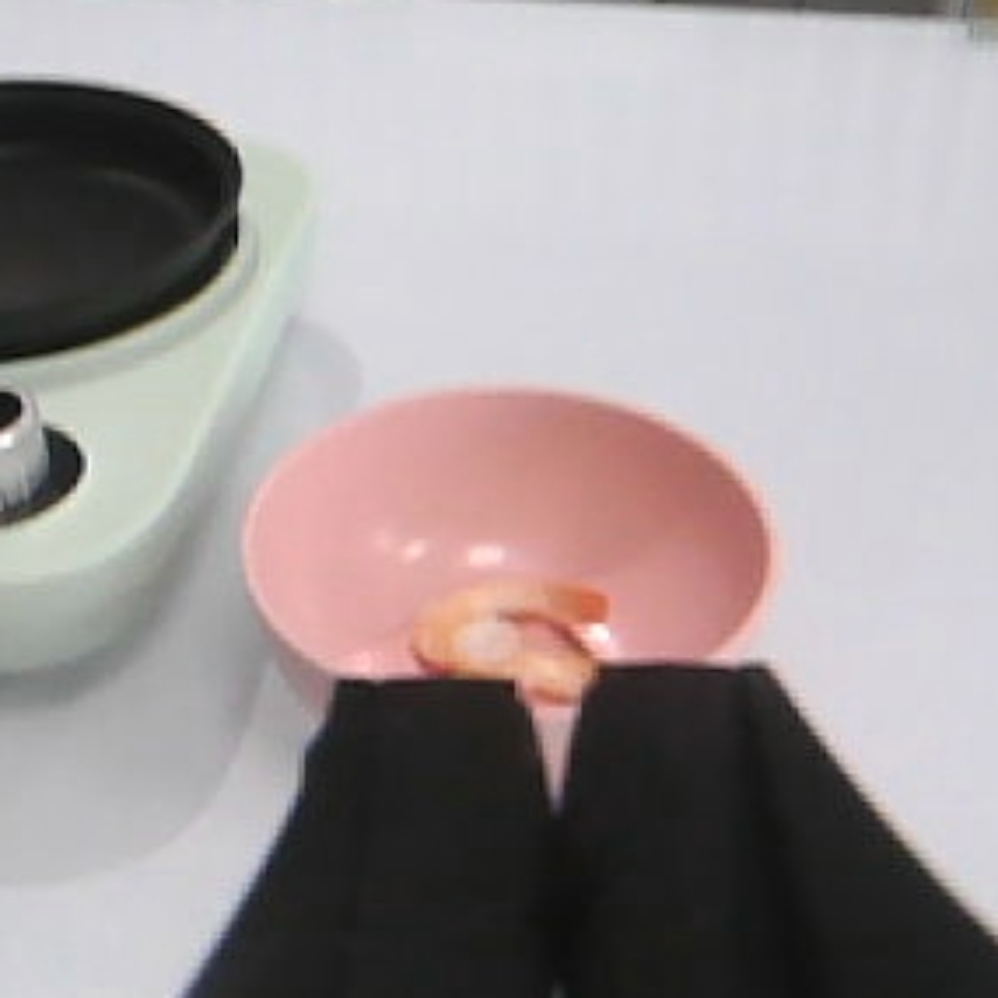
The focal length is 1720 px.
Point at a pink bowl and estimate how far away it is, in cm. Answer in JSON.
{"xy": [428, 495], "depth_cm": 46.5}
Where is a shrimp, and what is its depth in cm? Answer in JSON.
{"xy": [520, 632], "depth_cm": 45.2}
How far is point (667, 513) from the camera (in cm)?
45.9
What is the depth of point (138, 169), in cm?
58.8
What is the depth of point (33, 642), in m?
0.418
